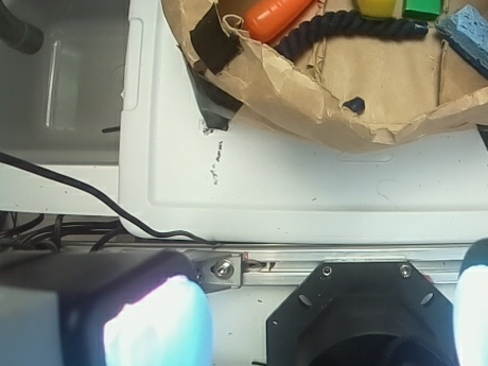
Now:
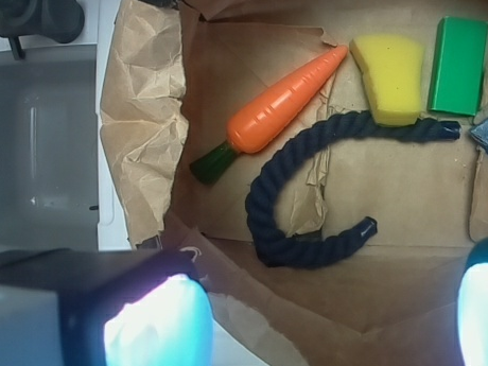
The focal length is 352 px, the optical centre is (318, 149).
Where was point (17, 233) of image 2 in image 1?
[31, 149]
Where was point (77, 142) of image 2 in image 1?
[97, 71]
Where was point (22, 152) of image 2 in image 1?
[43, 80]
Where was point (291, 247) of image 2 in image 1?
hidden
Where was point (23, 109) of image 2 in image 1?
[49, 41]
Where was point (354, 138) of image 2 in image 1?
[345, 35]
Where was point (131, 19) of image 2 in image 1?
out of view
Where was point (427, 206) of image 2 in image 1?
[404, 90]
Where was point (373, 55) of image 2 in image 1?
out of view
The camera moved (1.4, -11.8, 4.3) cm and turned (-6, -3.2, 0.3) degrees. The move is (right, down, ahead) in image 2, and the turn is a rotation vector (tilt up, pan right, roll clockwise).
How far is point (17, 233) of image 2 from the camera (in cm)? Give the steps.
Same point in image 1: (31, 149)
Lens distortion: too large to triangulate
Depth by eye ≈ 31.5 cm
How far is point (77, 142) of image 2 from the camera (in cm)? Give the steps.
Same point in image 1: (97, 71)
Lens distortion: too large to triangulate
Depth by eye ≈ 33.6 cm
